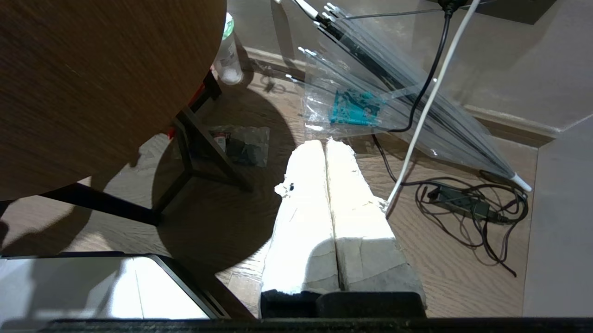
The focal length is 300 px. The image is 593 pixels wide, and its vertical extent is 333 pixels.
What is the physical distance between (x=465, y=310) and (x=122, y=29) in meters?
0.74

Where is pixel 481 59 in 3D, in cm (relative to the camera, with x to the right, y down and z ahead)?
(33.8, -19.9, 53.4)

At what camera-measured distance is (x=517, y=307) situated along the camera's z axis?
2.001 feet

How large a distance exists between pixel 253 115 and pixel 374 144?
12.27 inches

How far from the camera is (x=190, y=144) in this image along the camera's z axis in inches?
29.03

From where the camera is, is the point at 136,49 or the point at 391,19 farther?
the point at 391,19

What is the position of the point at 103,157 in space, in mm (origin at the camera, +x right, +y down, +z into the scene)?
(-162, -10, 251)

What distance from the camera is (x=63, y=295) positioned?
0.41 metres

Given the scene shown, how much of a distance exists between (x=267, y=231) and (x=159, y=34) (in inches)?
20.70

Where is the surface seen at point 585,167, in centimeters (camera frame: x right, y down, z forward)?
(55.0, -0.5, 55.4)

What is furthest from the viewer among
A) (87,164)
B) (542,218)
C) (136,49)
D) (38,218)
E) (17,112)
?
(38,218)

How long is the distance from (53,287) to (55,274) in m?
0.02

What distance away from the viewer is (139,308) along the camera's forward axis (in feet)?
1.32

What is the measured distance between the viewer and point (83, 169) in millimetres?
250

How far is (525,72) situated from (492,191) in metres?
0.27

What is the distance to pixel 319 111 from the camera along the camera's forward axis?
61.7cm

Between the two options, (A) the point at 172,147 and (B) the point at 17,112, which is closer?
(B) the point at 17,112

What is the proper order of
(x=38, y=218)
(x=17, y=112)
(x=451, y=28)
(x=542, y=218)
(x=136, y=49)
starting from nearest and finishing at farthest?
1. (x=17, y=112)
2. (x=136, y=49)
3. (x=451, y=28)
4. (x=542, y=218)
5. (x=38, y=218)

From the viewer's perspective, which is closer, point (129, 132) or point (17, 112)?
point (17, 112)

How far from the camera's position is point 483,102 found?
638mm

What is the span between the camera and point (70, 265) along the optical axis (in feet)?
1.38

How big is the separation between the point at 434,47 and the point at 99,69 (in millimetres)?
532

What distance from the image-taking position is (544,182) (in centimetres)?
65.6
